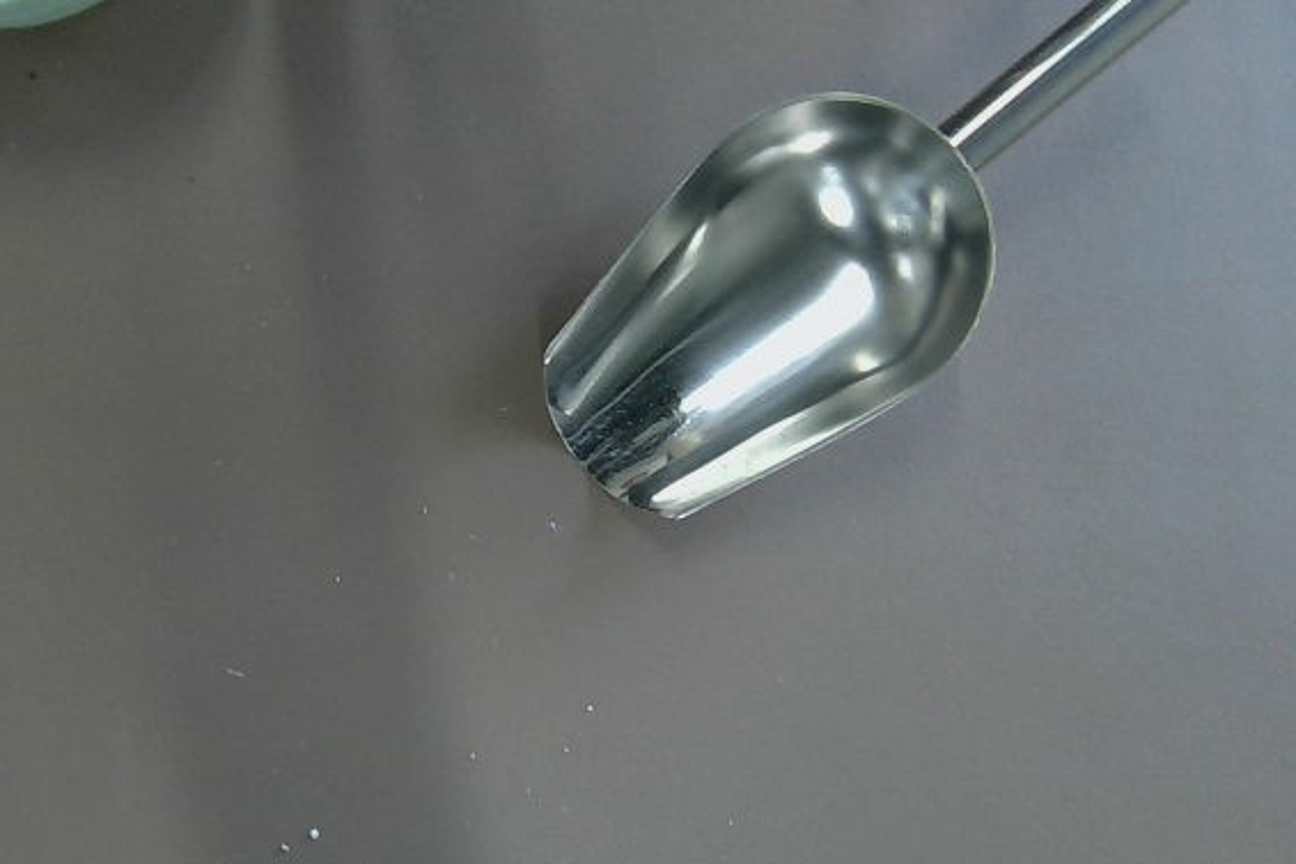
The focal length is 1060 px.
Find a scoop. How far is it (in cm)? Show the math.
Position in the image: (803, 283)
Edge pixels: (800, 102), (987, 288)
Apparent span = sqrt((987 - 800)^2 + (288 - 102)^2) = 264 px
Actual span: about 7.9 cm
Depth = focal length * actual span / apparent span = 1060 * 7.9 / 264 = 31.7 cm
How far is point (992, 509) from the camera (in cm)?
35.7
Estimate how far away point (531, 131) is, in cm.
35.9
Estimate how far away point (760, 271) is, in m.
0.33
